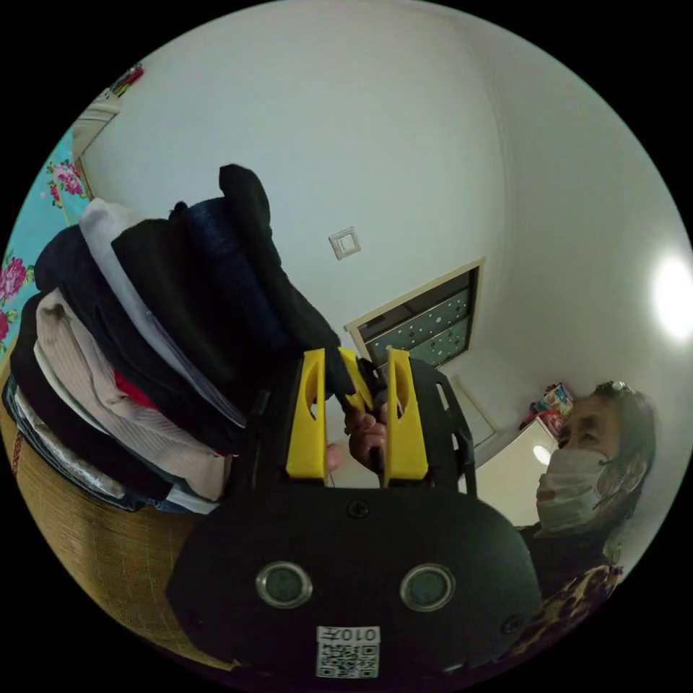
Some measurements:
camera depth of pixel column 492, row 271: 1.90 meters
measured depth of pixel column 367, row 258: 1.41 meters
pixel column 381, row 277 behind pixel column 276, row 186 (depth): 0.67 meters
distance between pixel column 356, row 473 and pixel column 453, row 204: 3.51 meters
